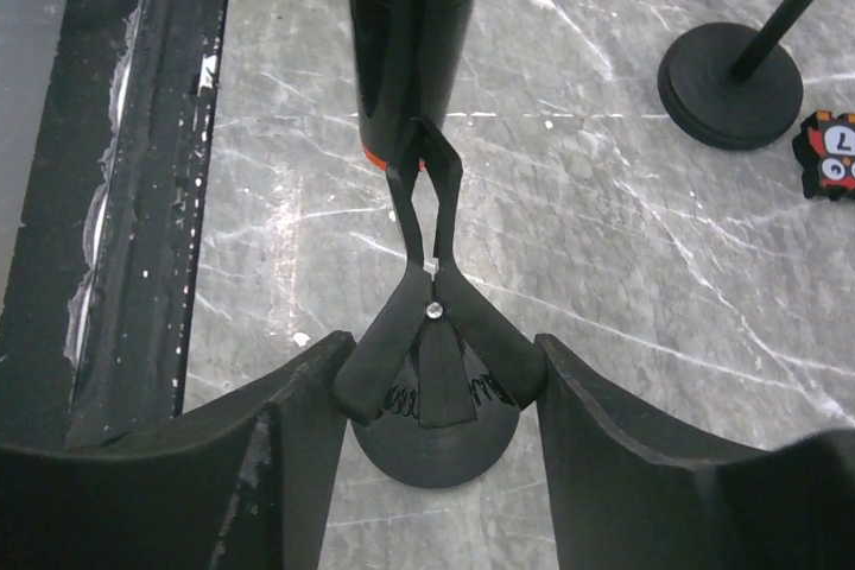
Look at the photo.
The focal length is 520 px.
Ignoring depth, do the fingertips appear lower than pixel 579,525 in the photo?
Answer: no
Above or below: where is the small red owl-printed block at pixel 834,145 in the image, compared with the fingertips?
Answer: above
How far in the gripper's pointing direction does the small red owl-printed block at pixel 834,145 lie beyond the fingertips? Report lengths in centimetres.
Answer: 25.3 cm
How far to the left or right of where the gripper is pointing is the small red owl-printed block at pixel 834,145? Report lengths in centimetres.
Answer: 29.2 cm to the right
